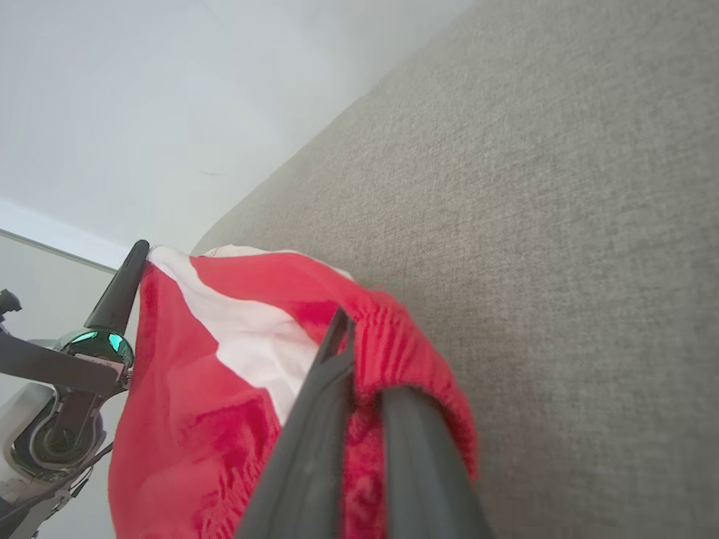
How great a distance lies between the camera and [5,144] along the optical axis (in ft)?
2.014

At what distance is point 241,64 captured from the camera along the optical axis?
0.472 meters

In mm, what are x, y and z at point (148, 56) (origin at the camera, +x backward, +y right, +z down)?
(-469, -269, -272)

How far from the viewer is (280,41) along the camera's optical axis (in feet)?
1.443

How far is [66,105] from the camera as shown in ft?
1.773

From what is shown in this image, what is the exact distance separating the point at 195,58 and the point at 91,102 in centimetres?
19.4

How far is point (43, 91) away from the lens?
51.9cm

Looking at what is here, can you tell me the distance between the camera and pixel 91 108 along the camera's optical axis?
54.3cm

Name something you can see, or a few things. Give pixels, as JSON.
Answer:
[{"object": "bunched red garment", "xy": [198, 419]}]

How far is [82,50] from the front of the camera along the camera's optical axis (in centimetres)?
46.3

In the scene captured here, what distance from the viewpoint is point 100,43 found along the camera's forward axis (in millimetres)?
454

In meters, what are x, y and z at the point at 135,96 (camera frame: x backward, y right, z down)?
(-0.525, -0.317, -0.245)

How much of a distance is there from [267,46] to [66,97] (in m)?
0.319
